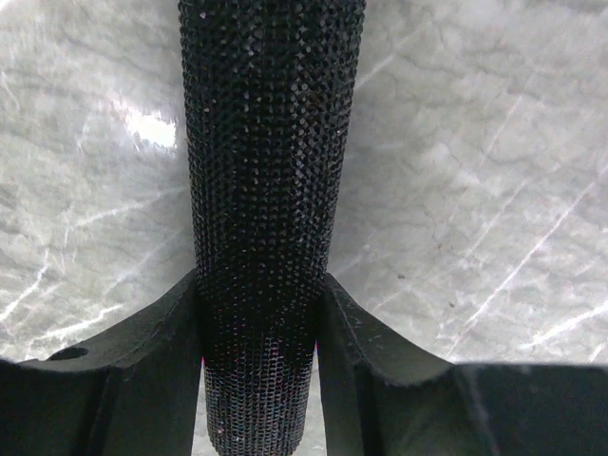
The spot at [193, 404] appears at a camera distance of 10.0 cm.
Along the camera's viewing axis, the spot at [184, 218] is 13.8 cm out.
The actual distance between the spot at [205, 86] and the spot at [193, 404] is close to 7.5 cm.
